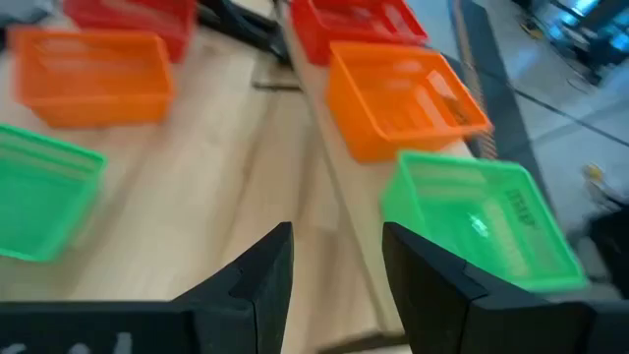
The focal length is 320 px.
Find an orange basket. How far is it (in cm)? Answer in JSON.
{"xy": [403, 104], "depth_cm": 39.2}
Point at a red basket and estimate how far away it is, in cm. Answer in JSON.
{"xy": [378, 21], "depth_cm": 44.4}
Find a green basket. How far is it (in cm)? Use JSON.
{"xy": [466, 201], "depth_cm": 33.3}
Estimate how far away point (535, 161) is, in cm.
238.2
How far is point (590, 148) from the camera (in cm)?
281.2
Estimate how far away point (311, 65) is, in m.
0.363
